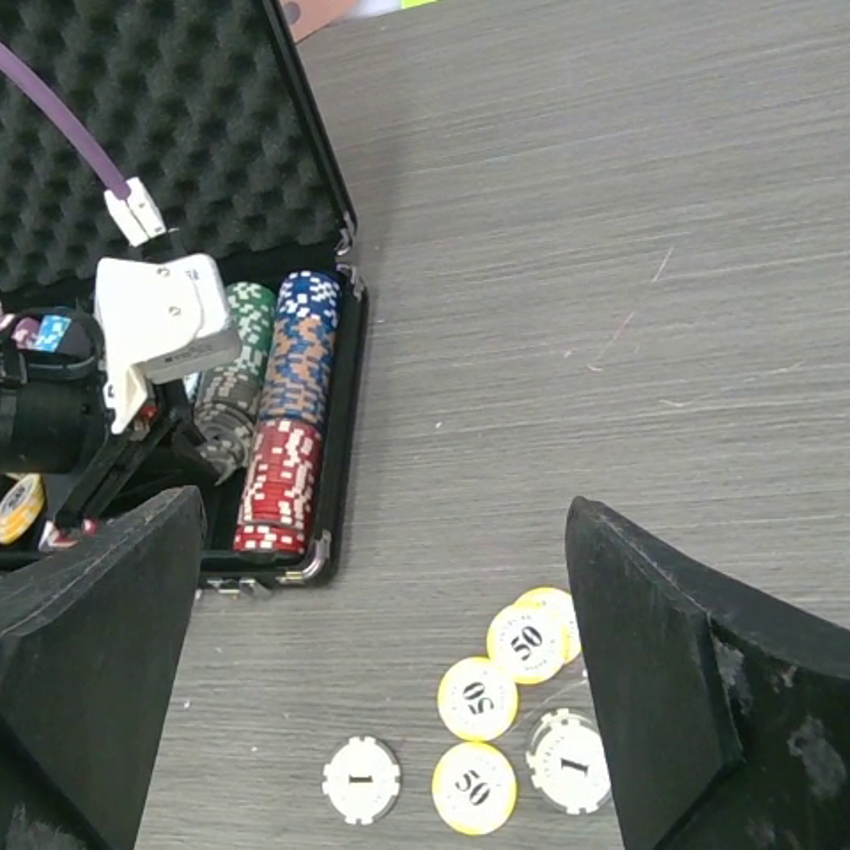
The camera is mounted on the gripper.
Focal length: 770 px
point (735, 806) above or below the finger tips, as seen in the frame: below
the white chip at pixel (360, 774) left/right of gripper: left
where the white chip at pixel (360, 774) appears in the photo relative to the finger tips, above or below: below
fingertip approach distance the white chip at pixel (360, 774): 1.0 inches
